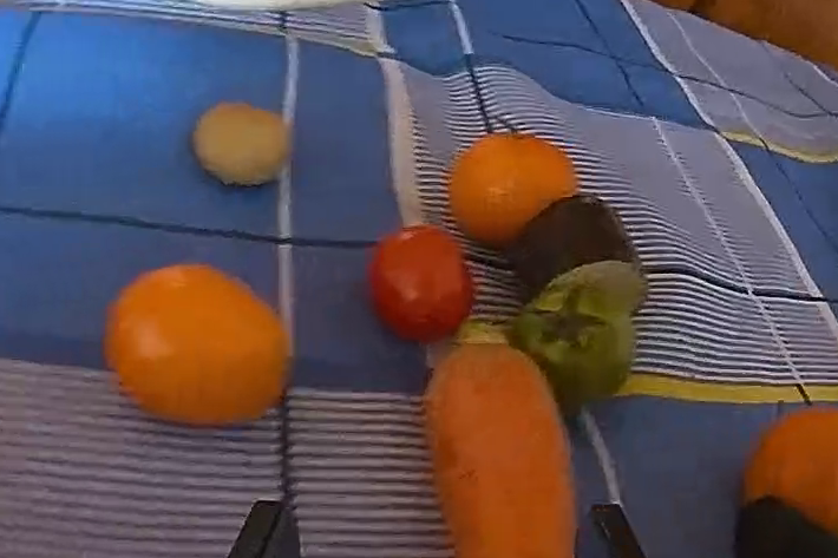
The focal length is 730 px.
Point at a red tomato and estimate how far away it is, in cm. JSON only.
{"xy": [417, 270], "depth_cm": 17.8}
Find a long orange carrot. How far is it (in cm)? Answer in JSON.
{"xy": [496, 435], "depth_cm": 14.9}
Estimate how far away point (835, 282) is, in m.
0.280
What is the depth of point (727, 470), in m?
0.193
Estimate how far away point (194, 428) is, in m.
0.154
